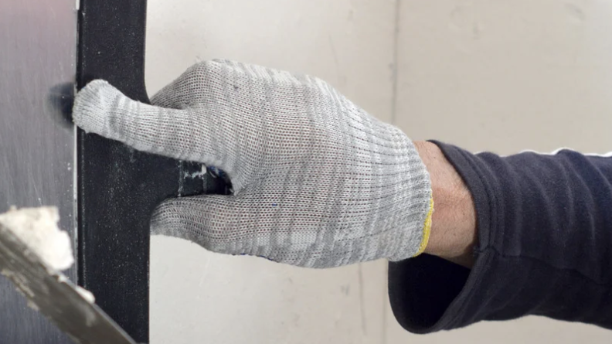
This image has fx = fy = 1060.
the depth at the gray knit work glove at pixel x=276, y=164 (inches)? approximately 22.6 in
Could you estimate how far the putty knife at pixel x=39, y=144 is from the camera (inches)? approximately 21.3 in
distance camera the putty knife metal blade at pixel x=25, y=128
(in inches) approximately 21.1 in
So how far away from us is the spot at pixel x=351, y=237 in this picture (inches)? approximately 23.7 in
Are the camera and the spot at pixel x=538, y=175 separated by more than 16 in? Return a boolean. true
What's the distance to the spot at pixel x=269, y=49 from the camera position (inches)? approximately 31.9 in
